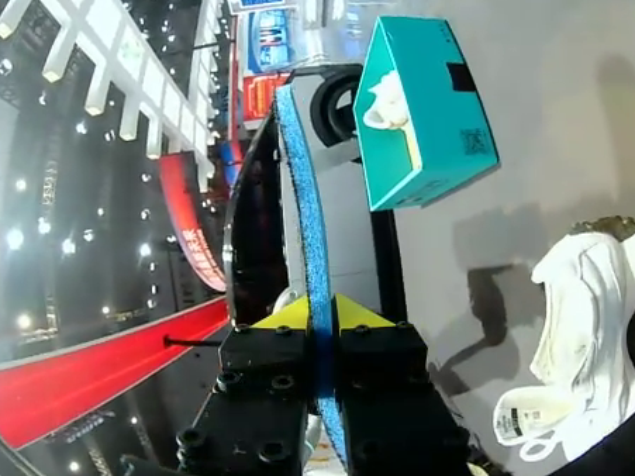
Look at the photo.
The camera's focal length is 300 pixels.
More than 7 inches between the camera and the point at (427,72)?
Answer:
yep
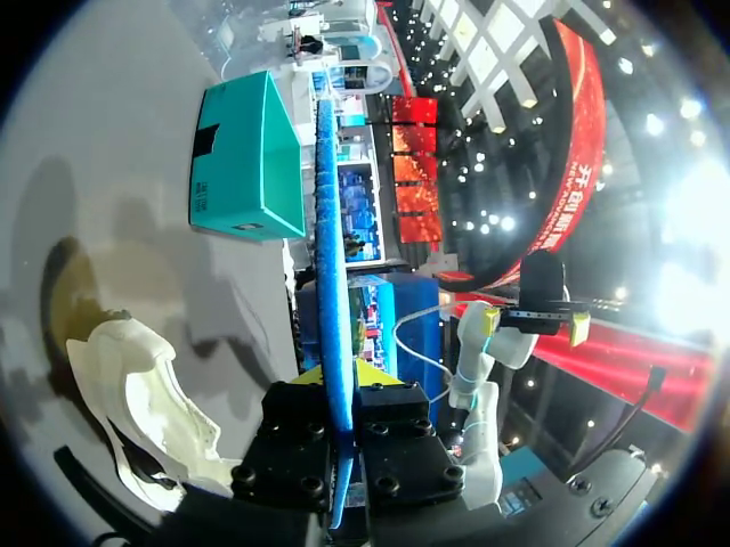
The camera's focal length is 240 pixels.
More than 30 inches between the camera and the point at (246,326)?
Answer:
nope
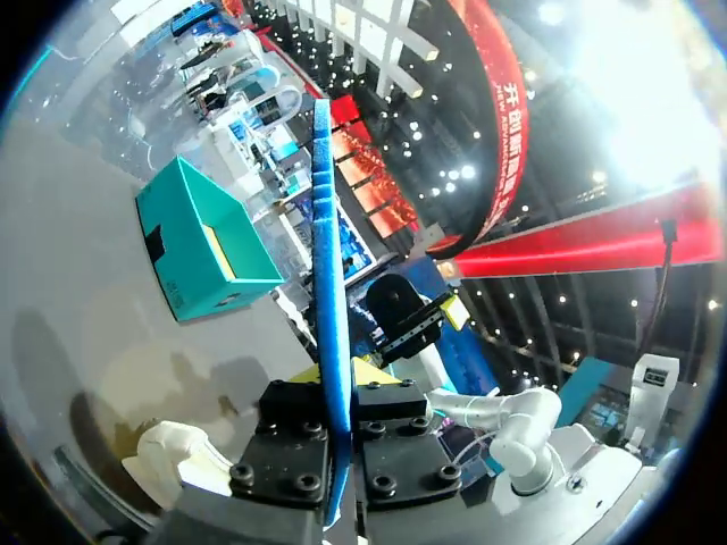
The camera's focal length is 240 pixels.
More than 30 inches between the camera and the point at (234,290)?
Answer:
nope
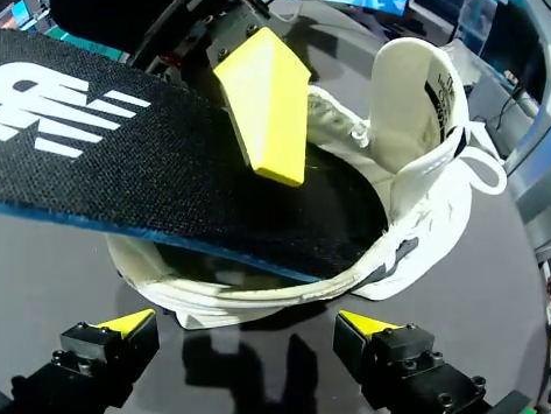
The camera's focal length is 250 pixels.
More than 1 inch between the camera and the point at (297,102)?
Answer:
yep
